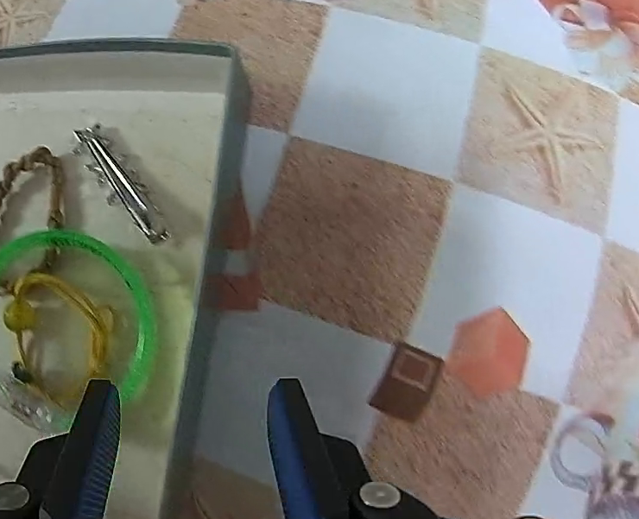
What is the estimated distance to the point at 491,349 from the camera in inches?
7.37

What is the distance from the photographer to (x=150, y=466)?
0.18 meters

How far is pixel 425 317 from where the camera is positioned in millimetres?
191

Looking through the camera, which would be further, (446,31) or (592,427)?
(446,31)

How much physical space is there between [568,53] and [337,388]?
171mm

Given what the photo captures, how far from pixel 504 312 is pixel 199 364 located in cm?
11.2

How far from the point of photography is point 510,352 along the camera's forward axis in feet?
0.61

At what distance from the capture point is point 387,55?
8.20 inches

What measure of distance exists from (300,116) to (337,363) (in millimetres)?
96

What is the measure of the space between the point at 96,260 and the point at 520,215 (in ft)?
0.55

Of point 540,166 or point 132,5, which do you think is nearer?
point 540,166

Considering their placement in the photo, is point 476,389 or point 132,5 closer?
point 476,389

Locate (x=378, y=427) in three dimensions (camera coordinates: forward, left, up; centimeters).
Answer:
(18.6, -2.3, -6.0)

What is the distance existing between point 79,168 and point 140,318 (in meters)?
0.07

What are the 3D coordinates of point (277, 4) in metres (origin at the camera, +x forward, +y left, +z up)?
(0.216, 0.014, 0.112)

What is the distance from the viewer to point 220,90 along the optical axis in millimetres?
205

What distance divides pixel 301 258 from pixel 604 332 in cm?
12.3

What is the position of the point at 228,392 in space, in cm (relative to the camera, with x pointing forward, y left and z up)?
(19.1, 3.3, -4.9)

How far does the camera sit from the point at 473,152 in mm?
199

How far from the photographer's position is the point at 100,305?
19.4cm

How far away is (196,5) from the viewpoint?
219 millimetres
